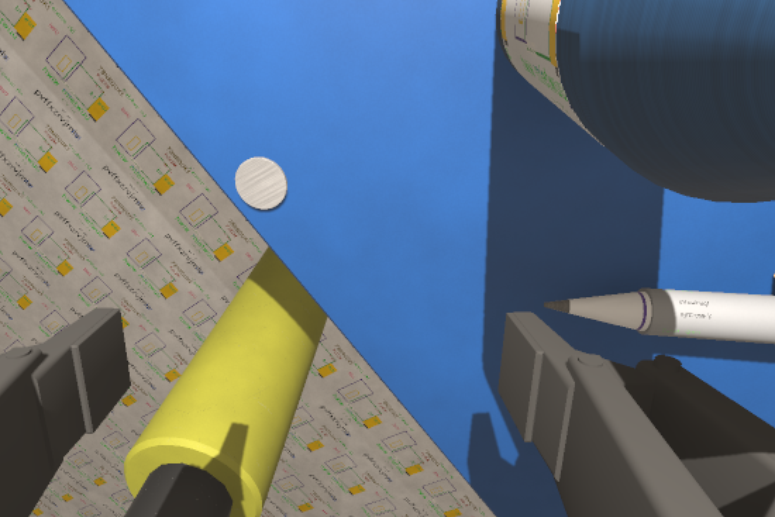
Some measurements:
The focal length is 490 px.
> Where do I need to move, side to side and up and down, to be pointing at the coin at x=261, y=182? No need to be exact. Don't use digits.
Left three centimetres, up three centimetres.
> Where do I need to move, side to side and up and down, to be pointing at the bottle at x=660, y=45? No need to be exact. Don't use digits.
Right five centimetres, up seven centimetres.
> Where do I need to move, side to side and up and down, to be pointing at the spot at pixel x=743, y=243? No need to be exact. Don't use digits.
Right sixteen centimetres, up one centimetre.
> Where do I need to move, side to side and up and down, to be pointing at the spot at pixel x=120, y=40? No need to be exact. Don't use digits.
Left eight centimetres, up nine centimetres.
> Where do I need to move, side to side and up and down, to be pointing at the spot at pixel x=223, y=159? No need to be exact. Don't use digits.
Left five centimetres, up four centimetres.
